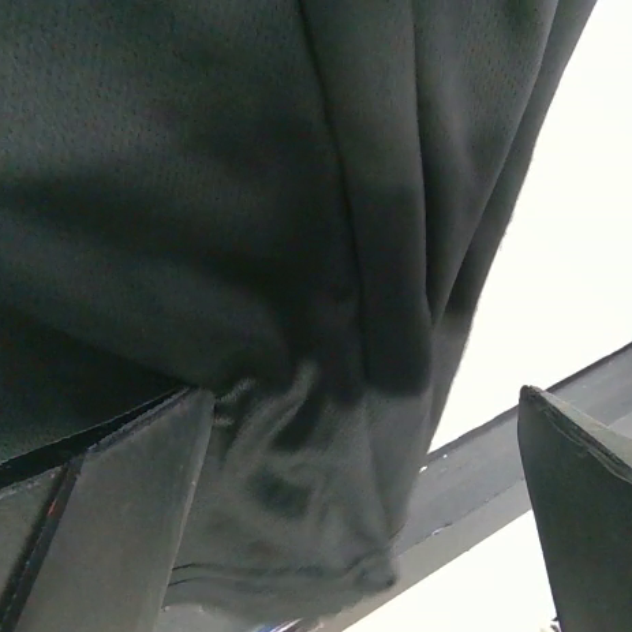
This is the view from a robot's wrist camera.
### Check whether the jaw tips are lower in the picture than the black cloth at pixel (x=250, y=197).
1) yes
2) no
1)

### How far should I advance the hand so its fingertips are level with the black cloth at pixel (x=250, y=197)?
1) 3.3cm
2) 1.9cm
2)

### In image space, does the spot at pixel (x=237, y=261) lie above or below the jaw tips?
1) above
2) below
1)

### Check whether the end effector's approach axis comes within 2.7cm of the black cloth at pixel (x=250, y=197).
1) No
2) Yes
1)

